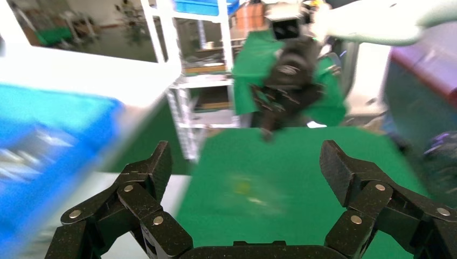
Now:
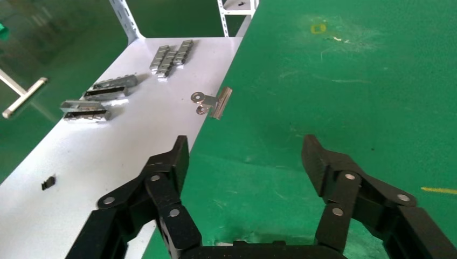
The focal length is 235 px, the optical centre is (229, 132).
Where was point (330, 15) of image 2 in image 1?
[261, 172]
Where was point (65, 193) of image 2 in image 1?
out of view
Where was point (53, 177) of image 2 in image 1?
out of view
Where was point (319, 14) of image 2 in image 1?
[253, 171]
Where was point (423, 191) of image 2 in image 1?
out of view
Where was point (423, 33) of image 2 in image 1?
[328, 194]
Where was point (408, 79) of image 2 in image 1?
[319, 243]
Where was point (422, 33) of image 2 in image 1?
[327, 194]
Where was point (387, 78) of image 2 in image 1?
[303, 243]
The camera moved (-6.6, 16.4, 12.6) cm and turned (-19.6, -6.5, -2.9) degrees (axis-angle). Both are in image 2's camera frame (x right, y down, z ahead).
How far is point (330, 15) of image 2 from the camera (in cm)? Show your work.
Match in image 1: (261, 172)
Lens distortion: small
Corrected for the turn = (261, 172) rotated by (19.6, 6.5, 2.9) degrees = (289, 93)
Parallax in y = 93 - 15 = 78 px
Pixels from centre = 93 - 132 = -39 px
Depth = (focal length × move down - pixels from centre × move ahead) / parallax = (235 × 16.4 - (-39) × 12.6) / 78 = (3854 - (-491.4)) / 78 = 4345.4 / 78 = 55.7 cm
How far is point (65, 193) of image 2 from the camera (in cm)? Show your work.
Match in image 1: out of view, so can't triangulate
Estimated depth ≈ 50.6 cm
